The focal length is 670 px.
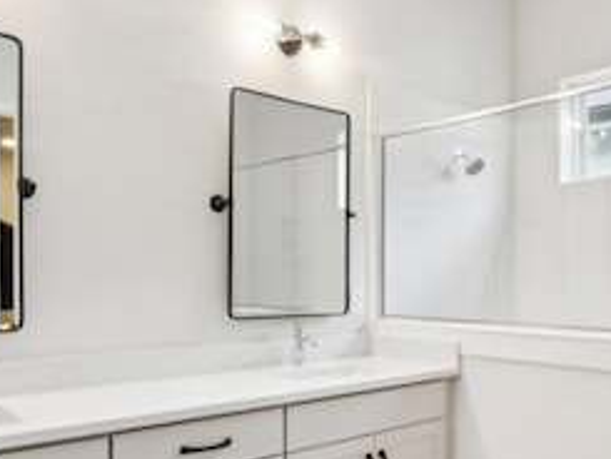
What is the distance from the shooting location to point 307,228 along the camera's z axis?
2.88 meters

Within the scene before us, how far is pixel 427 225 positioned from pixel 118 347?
57.1 inches

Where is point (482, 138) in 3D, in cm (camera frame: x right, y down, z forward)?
(78, -39, 286)

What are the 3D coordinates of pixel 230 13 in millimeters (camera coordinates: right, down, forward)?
(-257, -805, 2700)

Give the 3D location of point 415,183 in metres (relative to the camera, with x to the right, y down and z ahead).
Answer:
(0.52, -0.21, 3.10)

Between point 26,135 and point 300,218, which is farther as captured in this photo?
point 300,218

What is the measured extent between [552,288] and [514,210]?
401 millimetres

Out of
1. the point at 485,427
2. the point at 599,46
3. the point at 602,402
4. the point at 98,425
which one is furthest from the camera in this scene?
the point at 599,46

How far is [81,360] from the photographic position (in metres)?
2.23

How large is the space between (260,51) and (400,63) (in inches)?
32.1

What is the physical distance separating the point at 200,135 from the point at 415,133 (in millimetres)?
1010

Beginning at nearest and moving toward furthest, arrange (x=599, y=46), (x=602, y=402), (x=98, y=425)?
1. (x=98, y=425)
2. (x=602, y=402)
3. (x=599, y=46)

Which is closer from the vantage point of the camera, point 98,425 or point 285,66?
point 98,425

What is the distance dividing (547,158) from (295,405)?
4.47ft

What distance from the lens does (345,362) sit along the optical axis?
2.77m

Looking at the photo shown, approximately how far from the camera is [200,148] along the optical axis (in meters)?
2.57

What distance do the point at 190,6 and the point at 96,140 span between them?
64 cm

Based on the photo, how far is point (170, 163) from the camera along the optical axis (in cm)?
249

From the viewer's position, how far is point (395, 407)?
2.35 m

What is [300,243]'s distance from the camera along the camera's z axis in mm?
2847

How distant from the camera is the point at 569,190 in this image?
2.45m

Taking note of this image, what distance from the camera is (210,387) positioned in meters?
2.17

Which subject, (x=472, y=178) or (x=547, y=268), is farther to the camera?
(x=472, y=178)
